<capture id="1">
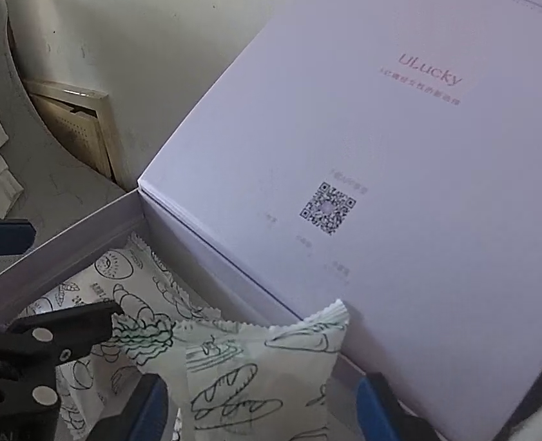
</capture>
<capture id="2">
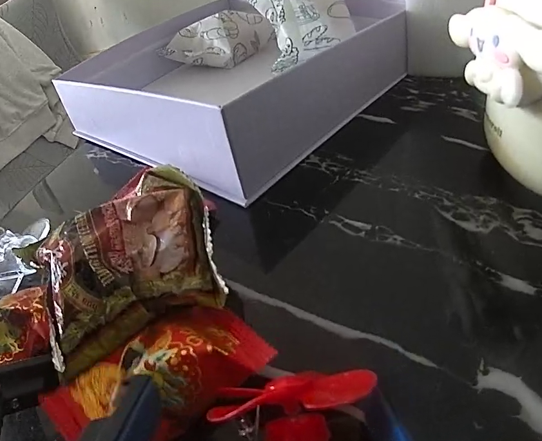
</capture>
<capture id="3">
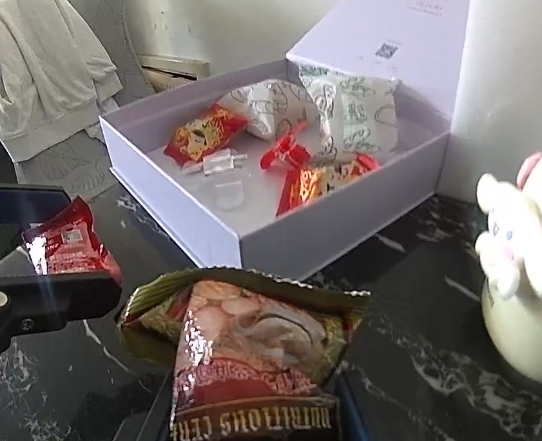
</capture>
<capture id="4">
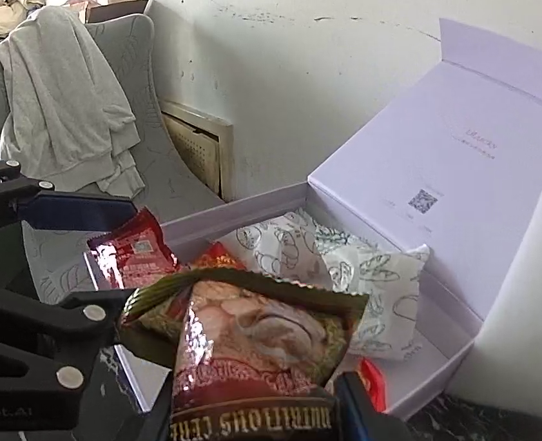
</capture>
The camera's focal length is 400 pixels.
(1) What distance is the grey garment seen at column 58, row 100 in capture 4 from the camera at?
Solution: about 72.5 centimeters
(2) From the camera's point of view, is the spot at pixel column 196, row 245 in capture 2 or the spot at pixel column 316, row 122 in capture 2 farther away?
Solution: the spot at pixel column 316, row 122 in capture 2
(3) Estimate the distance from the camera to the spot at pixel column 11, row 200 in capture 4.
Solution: about 14.8 centimeters
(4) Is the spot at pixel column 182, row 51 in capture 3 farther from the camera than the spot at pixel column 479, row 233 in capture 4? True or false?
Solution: true
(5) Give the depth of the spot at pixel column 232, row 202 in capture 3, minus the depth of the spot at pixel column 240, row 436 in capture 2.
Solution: 18.3 centimeters
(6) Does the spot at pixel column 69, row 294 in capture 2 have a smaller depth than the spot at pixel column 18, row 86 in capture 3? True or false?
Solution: true
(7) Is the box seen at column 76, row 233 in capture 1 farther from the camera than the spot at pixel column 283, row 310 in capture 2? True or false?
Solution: true
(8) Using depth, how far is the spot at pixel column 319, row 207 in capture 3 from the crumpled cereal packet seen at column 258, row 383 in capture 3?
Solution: about 14.3 centimeters
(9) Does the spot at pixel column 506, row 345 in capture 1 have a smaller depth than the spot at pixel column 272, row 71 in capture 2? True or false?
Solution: true
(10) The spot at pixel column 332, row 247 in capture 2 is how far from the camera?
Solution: about 17.9 centimeters
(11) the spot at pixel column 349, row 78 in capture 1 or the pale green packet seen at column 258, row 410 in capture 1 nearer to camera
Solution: the pale green packet seen at column 258, row 410 in capture 1
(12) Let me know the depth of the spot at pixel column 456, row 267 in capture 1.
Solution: about 14.0 centimeters
